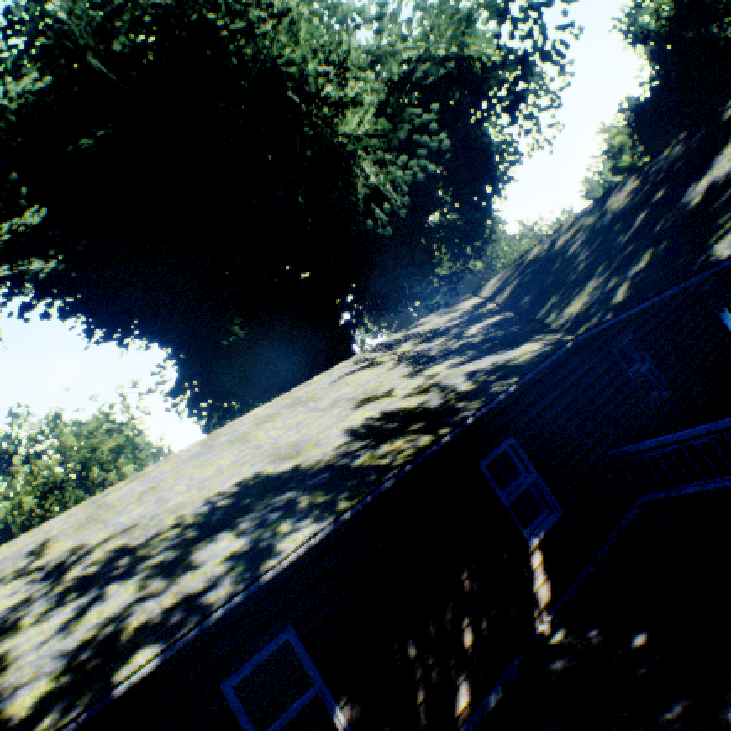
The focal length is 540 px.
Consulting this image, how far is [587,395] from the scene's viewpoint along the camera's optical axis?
11.1 meters

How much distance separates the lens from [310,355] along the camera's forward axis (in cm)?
2437

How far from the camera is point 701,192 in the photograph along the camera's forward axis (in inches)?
363

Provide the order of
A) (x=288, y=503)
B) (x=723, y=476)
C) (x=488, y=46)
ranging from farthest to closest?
(x=488, y=46)
(x=723, y=476)
(x=288, y=503)

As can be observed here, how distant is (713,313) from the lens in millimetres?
14786

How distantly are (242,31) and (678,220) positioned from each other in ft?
41.4

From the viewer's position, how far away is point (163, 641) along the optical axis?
516 centimetres

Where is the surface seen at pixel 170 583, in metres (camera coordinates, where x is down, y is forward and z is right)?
(2.47, 6.20, -2.22)

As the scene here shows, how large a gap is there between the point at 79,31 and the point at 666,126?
7525 cm

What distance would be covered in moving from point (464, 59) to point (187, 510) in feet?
65.9

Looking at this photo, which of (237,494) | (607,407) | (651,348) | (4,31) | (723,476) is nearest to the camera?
(237,494)

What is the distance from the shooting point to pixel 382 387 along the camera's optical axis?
10914 millimetres

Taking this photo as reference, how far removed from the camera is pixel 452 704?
7.55m

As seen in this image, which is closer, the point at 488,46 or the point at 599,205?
the point at 599,205

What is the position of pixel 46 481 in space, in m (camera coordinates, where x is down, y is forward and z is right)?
(9.81, 45.84, -27.23)

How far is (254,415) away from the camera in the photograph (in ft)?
41.4

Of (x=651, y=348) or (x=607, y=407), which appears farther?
(x=651, y=348)

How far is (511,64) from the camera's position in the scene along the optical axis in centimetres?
1978

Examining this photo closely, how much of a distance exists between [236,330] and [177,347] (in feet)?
10.3

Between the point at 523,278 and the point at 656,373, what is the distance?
3992mm

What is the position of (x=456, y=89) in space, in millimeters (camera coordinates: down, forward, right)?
(-10662, 20306, 3495)

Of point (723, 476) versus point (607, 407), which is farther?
point (607, 407)

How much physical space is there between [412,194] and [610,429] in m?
16.9
